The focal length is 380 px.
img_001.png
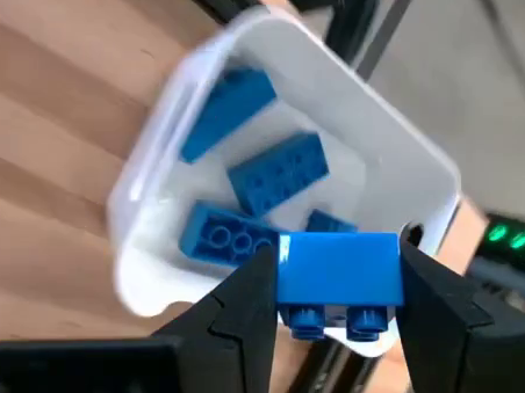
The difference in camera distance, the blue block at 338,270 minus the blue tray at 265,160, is -157 mm.
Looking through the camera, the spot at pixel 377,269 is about 89 mm away.
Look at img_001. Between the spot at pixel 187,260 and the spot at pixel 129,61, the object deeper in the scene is the spot at pixel 187,260.
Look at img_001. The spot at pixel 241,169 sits 250 mm from the camera.
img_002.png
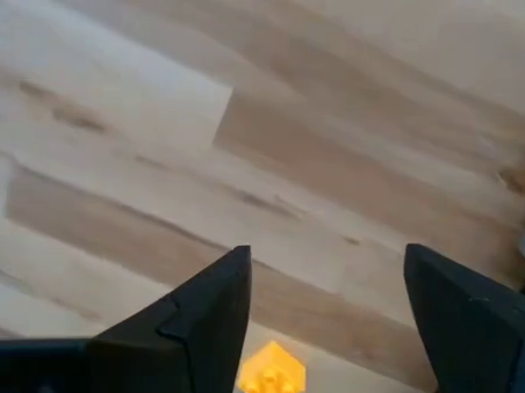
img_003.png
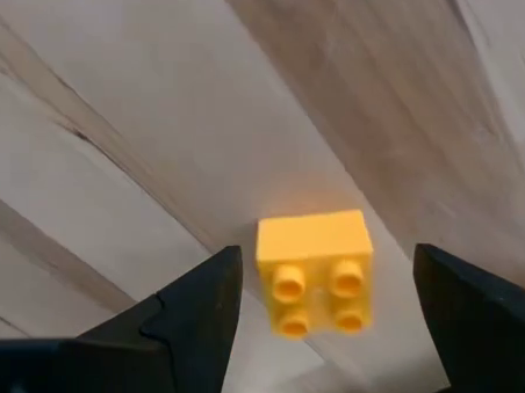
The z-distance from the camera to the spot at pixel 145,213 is 121 mm.
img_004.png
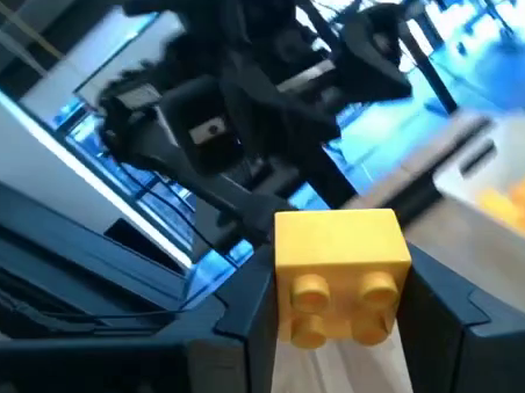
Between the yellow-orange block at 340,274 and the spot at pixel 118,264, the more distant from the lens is the spot at pixel 118,264.
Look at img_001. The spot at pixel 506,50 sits 1440 mm from the camera.
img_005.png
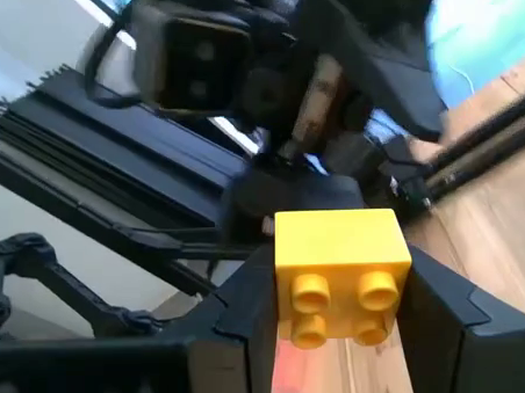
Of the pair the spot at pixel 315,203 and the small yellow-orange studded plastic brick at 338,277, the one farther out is the spot at pixel 315,203.
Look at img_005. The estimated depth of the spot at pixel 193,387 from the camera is 41 mm.
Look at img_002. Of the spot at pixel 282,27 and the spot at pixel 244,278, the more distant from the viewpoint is the spot at pixel 282,27.
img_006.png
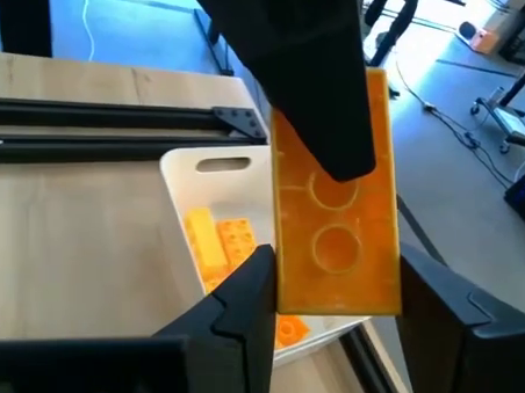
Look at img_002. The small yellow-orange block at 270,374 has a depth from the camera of 240 mm.
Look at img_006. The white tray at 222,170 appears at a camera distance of 392 mm.
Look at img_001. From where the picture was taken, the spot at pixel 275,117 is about 268 mm away.
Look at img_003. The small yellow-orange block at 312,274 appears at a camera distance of 102 mm.
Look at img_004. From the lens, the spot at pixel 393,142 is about 2758 mm away.
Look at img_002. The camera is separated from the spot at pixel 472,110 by 183 mm.
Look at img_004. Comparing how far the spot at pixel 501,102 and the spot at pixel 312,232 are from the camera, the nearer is the spot at pixel 312,232.
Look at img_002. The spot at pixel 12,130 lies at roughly 224 mm from the camera.
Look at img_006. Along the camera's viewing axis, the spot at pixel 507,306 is 65 mm out.
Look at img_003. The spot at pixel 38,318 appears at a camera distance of 149 mm.
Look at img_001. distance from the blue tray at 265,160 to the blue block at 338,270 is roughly 163 mm
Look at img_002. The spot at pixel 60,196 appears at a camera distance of 236 mm.
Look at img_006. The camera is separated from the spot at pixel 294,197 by 95 mm.
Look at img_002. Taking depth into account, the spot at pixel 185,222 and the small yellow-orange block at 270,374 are 112 mm apart.
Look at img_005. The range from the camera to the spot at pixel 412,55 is 160 mm.
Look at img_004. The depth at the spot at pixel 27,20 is 2948 mm.
